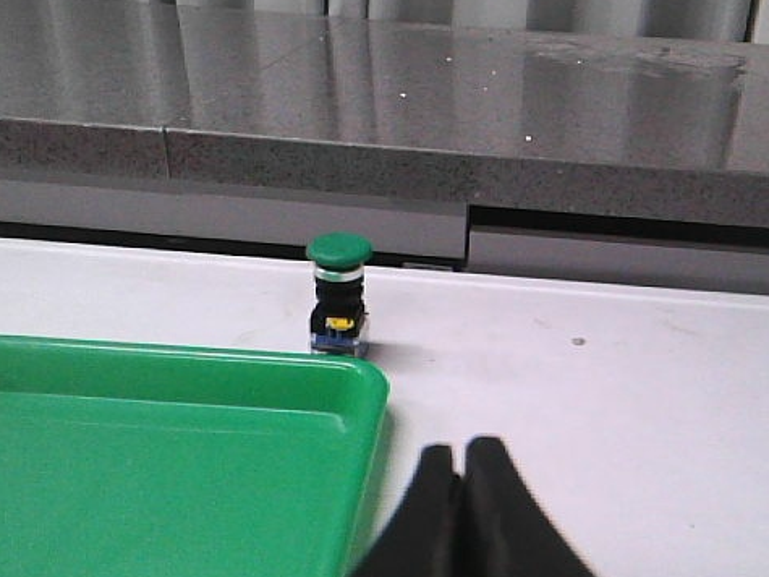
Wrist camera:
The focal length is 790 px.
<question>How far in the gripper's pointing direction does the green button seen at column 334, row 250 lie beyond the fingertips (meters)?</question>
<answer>0.334m.</answer>
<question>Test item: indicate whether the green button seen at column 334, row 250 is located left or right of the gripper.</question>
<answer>Left.</answer>
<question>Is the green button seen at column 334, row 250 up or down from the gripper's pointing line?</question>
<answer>Down.</answer>
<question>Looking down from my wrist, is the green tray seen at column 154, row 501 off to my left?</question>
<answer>Yep.</answer>
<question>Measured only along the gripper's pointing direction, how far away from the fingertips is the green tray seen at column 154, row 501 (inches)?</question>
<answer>8.7in.</answer>
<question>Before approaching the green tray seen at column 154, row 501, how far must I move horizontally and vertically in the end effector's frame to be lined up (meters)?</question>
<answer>0.145m to the left, 0.156m down.</answer>
